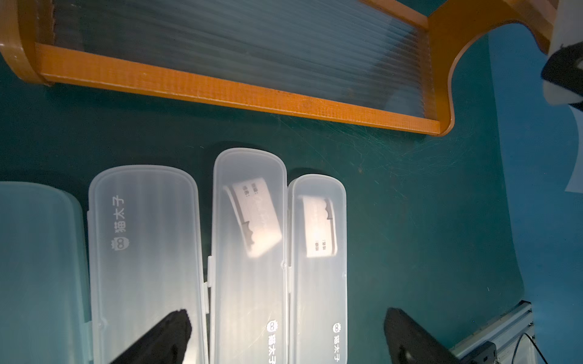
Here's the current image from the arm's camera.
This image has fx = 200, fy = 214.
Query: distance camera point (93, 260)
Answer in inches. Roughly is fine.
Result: 6
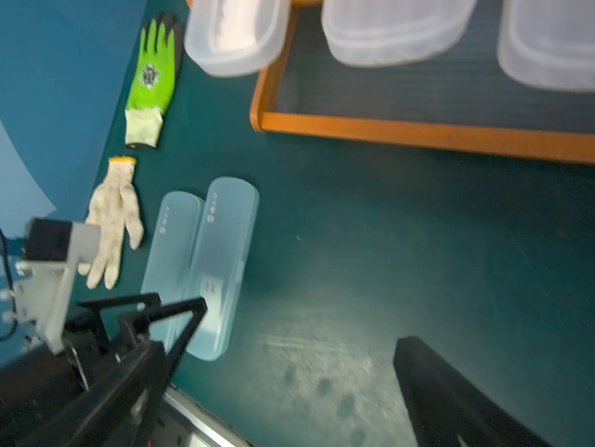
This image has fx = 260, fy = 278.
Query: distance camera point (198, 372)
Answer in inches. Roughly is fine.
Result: 13
